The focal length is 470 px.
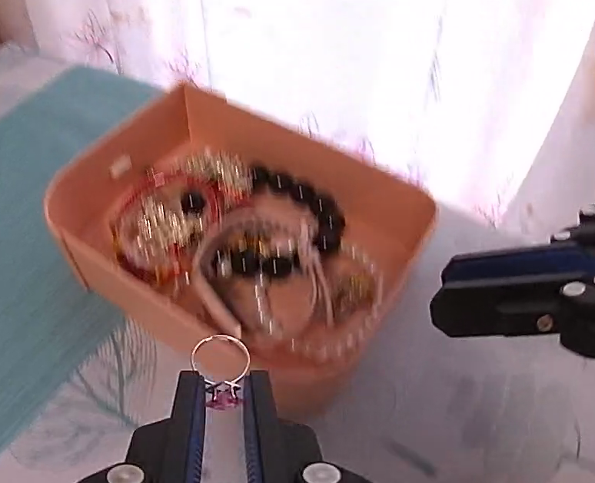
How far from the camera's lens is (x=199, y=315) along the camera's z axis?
9.19 inches

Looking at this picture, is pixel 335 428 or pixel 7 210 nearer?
pixel 335 428

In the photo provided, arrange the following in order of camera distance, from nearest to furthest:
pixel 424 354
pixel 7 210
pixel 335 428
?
pixel 335 428, pixel 424 354, pixel 7 210

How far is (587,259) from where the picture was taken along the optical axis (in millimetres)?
145

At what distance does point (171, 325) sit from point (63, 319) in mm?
77

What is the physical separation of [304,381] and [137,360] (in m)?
0.092

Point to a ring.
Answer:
(221, 368)

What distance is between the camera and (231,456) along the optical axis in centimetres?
19.6

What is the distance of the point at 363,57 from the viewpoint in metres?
0.415

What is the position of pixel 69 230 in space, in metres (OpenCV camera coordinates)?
(-0.126, -0.007, 0.241)

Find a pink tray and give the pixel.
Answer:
(84,233)

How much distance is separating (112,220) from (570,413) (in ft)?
0.923

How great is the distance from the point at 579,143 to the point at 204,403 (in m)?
0.282

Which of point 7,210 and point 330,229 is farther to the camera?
point 7,210

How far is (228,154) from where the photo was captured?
311mm

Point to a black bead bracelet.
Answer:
(314, 210)

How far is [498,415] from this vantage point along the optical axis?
0.215 metres

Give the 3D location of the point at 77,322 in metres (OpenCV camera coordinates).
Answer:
(-0.117, 0.044, 0.230)

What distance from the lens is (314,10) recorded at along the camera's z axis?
1.239ft

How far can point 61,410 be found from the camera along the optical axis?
0.654ft
